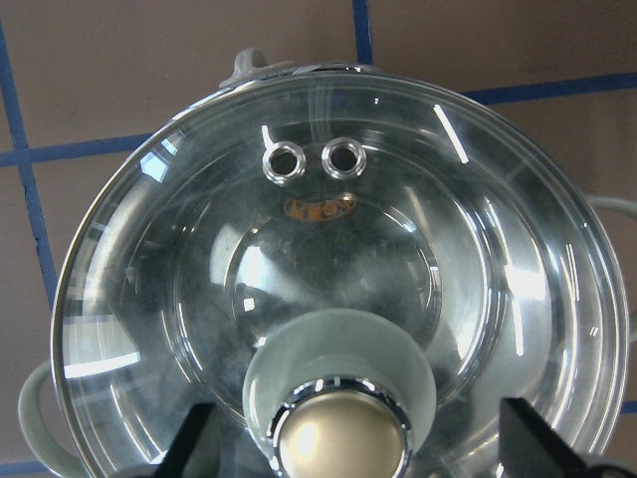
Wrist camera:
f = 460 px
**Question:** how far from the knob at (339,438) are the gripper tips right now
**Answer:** The knob at (339,438) is 2.3 cm away.

